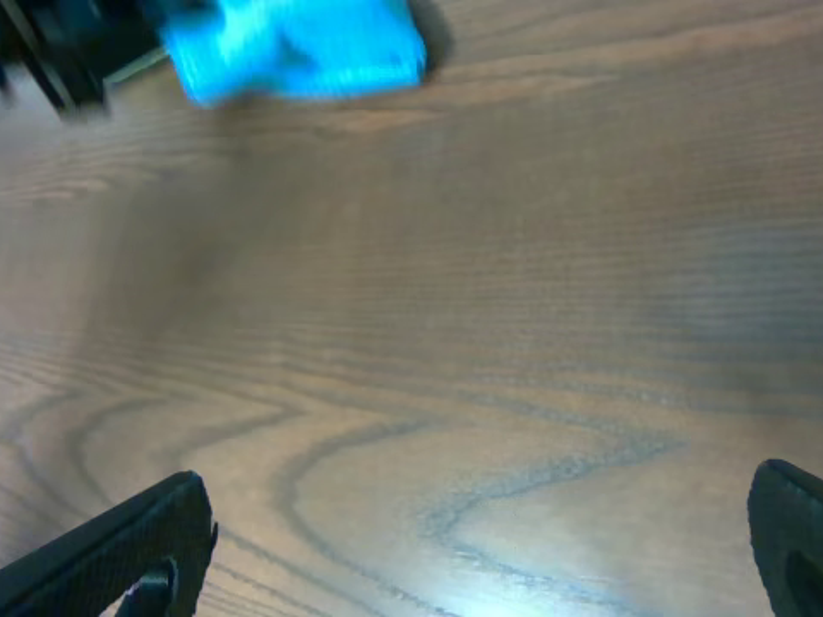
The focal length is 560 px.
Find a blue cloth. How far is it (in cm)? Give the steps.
Position in the image: (290, 48)
Edge pixels: (170, 56), (420, 40)
Size in pixels = √((420 - 170)² + (56 - 40)²) = 251 px
Physical size ≈ 14.4 cm
Depth = focal length × physical size / size in pixels = 560 × 14.4 / 251 = 32.1 cm
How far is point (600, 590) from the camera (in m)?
0.208
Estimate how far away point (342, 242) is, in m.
0.331
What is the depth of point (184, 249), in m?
0.405
